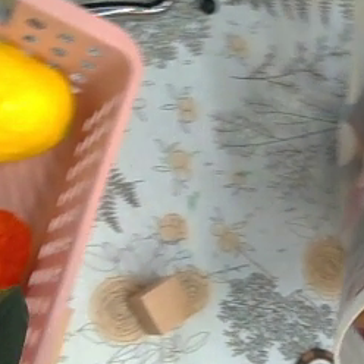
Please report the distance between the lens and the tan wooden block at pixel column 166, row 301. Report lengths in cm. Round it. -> 35 cm
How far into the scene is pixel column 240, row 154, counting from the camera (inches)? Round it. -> 16 in
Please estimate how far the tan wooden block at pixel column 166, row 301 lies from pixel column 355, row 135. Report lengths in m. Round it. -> 0.15 m
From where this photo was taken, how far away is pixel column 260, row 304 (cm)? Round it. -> 40 cm
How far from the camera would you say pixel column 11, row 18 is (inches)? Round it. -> 12 in
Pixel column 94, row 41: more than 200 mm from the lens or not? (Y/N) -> Y
